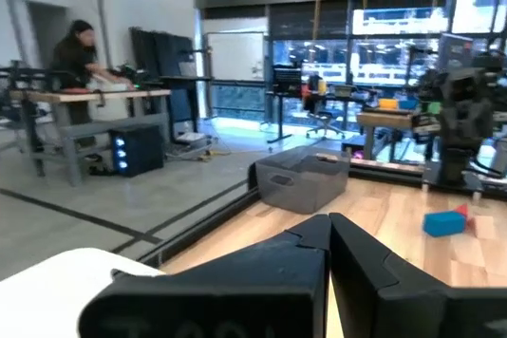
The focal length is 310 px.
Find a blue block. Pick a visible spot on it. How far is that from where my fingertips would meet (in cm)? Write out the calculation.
Where the fingertips would meet: at (326, 228), depth ≈ 11.0 cm
Blue block: at (443, 223), depth ≈ 51.1 cm
Forward = object depth - fingertip depth = 51.1 - 11.0 = 40.1 cm
Right of the fingertips ≈ 23.3 cm
Down from the fingertips ≈ 6.3 cm
Straight-line distance = sqrt(forward^2 + right^2 + down^2) = sqrt(40.1^2 + 23.3^2 + 6.3^2) = 46.8 cm
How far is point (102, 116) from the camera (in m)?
3.329
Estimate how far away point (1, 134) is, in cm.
370.7
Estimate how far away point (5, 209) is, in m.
2.466
